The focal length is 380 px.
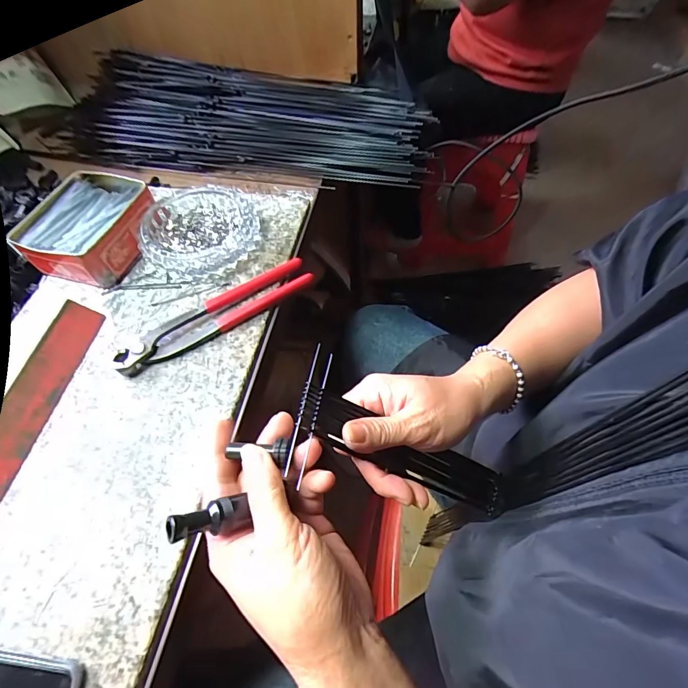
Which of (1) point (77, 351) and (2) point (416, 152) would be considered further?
(2) point (416, 152)

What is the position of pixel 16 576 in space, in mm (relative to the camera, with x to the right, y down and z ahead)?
(-230, 163, 269)

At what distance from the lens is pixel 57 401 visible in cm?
34.1

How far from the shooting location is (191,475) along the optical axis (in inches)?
11.86

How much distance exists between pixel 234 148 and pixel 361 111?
19.3 cm

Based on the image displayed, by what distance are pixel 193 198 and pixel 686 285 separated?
0.462 meters

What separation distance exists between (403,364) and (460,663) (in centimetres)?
32.0

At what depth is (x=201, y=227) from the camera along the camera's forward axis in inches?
17.25

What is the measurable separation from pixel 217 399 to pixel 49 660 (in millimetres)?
190

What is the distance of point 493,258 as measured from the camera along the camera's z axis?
69.49 inches

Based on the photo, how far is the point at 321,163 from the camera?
1.697 feet

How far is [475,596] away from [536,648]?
0.062 m

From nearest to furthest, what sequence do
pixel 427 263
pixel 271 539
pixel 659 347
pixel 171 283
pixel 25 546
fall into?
pixel 271 539, pixel 659 347, pixel 25 546, pixel 171 283, pixel 427 263

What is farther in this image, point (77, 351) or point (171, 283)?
point (171, 283)

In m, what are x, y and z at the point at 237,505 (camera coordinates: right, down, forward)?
(-0.058, 0.088, 0.210)

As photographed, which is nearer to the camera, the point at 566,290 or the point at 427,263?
the point at 566,290

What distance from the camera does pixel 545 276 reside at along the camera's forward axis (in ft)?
4.776

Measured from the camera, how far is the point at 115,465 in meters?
0.307

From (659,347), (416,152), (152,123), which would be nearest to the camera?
(659,347)

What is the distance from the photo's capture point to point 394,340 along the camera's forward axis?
0.514 meters

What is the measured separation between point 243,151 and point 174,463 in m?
0.433

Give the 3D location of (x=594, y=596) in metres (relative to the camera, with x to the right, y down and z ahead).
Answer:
(0.114, 0.115, 0.174)

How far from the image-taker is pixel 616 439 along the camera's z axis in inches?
8.93
